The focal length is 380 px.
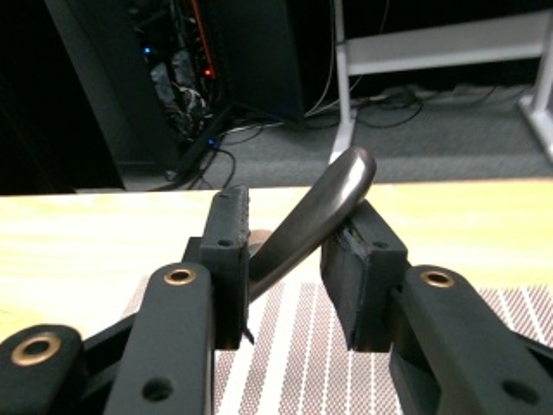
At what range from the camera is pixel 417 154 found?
1.50m

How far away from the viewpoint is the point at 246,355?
23.9 centimetres

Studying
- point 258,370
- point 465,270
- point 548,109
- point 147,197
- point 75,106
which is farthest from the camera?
point 548,109

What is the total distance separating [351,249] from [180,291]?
0.04 m

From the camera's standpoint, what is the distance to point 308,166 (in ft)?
5.14

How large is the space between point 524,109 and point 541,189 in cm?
151.8

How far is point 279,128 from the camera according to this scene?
1876 millimetres

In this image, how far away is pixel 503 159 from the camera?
54.18 inches

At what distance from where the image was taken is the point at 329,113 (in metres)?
1.91

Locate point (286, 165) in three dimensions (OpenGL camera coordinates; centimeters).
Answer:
(3.8, 18.1, -161.5)

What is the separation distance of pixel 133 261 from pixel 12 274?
131 mm

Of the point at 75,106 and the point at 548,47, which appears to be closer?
the point at 75,106

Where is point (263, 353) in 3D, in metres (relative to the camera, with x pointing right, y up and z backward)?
(-0.009, -0.093, -0.238)

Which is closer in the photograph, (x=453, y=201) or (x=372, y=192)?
(x=453, y=201)

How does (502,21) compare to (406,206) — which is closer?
(406,206)

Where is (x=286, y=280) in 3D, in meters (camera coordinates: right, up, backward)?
(0.007, -0.055, -0.282)

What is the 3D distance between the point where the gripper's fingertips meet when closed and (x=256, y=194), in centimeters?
26.4

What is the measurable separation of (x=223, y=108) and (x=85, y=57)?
0.77 m

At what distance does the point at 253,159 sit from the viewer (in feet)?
5.58

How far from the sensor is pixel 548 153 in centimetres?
133.2

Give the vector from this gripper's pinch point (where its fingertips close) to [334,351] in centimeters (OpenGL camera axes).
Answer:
(3.3, -8.1, -11.8)

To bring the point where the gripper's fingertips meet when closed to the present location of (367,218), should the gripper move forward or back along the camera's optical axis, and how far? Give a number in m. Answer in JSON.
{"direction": "back", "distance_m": 0.024}

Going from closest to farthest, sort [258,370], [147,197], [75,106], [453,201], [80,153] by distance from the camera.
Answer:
1. [258,370]
2. [453,201]
3. [147,197]
4. [75,106]
5. [80,153]

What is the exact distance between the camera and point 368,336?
0.269 feet

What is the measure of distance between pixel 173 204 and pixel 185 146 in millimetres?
1303

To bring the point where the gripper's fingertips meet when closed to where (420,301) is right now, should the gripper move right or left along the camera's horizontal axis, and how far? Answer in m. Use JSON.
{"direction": "right", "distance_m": 0.023}

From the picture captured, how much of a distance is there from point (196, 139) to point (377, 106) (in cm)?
90.1
